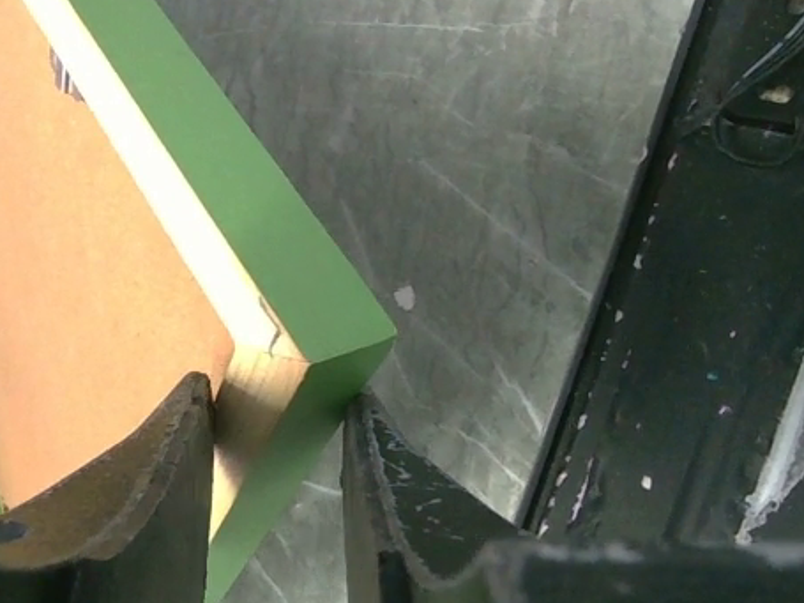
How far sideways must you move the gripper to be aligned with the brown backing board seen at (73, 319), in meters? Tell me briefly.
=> 0.069 m left.
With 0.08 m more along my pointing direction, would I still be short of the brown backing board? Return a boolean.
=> False
